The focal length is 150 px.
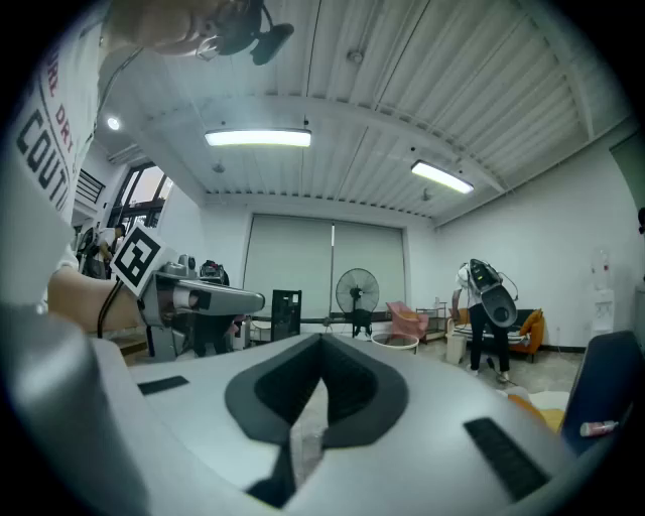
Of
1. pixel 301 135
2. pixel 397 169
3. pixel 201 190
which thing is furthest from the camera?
pixel 201 190

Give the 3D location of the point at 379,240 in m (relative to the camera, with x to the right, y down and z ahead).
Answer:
(1.263, -0.422, 3.476)

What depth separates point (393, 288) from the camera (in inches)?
129.81

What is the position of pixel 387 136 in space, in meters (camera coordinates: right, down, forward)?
(0.775, -1.541, 1.539)

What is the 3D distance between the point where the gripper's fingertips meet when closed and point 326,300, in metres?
3.032

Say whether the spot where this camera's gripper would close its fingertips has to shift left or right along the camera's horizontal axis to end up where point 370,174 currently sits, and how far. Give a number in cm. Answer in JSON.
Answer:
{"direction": "right", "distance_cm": 74.5}

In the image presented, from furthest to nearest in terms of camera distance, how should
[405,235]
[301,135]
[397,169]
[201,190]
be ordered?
[405,235] → [201,190] → [397,169] → [301,135]

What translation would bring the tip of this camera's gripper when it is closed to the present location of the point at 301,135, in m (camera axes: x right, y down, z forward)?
(-0.245, -1.320, 1.200)

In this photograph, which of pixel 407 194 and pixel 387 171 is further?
pixel 407 194

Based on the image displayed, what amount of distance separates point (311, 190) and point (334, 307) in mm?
2396

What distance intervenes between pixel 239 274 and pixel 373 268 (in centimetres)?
278.0

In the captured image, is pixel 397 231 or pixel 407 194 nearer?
pixel 407 194

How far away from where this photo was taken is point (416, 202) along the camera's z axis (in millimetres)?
2939

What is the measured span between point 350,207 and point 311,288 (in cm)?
191.2

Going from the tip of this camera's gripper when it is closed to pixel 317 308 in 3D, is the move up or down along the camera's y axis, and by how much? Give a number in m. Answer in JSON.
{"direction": "down", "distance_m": 0.974}

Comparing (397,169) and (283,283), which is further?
(283,283)

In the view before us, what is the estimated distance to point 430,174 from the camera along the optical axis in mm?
1617

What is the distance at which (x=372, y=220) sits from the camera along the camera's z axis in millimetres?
3276

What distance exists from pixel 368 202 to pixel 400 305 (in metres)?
2.358

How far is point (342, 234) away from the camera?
3335 millimetres

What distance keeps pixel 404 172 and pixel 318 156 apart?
4.616 feet

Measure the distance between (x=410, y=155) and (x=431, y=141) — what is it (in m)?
0.474

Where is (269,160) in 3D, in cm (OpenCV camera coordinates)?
(-86.9, -149.6, 201.5)

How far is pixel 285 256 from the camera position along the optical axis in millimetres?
3032

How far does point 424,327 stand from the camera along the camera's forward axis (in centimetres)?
238.1

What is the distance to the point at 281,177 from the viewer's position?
2438mm

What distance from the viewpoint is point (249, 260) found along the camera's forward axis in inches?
113.16
